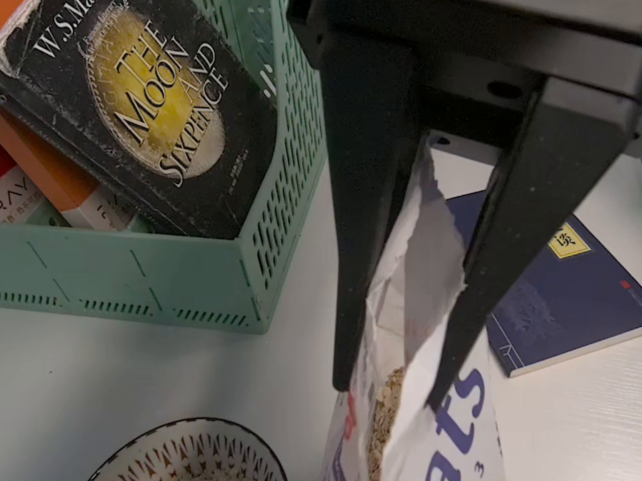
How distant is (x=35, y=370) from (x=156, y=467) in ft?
0.538

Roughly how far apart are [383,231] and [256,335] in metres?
0.269

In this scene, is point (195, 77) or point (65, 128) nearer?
point (65, 128)

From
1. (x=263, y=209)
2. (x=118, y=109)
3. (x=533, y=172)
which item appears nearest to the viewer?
(x=533, y=172)

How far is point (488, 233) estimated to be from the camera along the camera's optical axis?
10.3cm

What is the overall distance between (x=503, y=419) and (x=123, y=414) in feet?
0.836

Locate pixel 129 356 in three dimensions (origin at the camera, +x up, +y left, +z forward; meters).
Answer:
(-0.082, 0.140, 0.370)

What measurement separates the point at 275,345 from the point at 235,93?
0.596ft

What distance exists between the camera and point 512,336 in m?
0.333

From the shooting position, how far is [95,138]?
0.298 metres

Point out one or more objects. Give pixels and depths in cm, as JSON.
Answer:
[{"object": "breakfast bowl", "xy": [174, 454], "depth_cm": 26.5}, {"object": "green rack", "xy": [70, 269], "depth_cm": 36.2}, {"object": "black book", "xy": [138, 91], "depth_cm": 32.3}]

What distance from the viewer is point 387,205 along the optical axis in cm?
11.3

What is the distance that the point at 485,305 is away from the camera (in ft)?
0.351

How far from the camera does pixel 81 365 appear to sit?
14.61 inches

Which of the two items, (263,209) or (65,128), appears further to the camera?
(263,209)

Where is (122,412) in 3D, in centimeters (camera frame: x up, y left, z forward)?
(-11.1, 13.3, 33.7)

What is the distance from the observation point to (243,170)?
1.237 feet

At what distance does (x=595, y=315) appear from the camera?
0.337 metres
